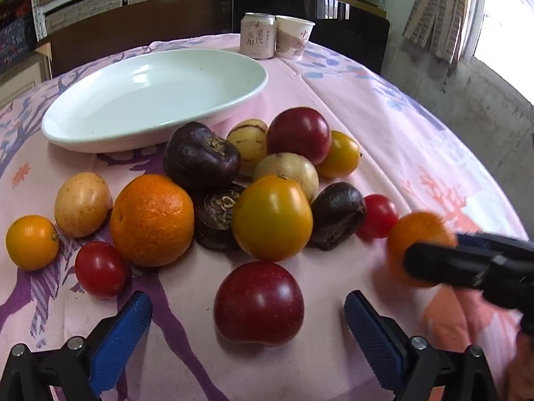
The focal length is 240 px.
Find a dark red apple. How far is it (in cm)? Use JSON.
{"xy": [258, 301], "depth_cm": 8.6}
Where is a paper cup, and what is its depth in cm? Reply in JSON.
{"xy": [292, 30], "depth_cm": 30.2}
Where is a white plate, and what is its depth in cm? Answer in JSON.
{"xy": [130, 104], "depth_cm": 21.8}
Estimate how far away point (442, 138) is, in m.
0.24
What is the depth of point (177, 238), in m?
0.11
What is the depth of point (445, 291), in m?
0.12
